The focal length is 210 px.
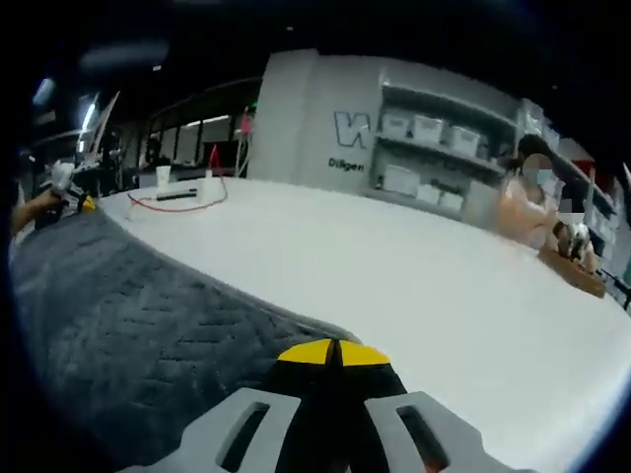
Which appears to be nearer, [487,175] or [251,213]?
[251,213]

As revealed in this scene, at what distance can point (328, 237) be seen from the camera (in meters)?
0.313

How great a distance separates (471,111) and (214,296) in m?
2.402

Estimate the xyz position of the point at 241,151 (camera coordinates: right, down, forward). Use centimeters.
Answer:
(-119.0, -128.5, 247.0)

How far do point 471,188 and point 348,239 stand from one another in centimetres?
121.2

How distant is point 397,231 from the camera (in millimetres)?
416

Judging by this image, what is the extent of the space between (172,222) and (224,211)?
0.116m

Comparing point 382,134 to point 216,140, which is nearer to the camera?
point 382,134

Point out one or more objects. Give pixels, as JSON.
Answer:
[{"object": "towel", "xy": [128, 335]}]

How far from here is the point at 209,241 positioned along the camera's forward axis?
0.770 ft

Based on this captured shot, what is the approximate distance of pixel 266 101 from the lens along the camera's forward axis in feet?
7.283

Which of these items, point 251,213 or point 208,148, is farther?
point 208,148

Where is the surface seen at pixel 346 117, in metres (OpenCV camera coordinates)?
(0.227, -1.578, 2.233)

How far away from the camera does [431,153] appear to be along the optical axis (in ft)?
6.820

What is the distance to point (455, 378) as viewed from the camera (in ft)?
0.310

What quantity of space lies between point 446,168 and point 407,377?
259.4cm

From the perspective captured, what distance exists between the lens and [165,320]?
0.329 ft

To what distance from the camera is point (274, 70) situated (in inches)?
80.30
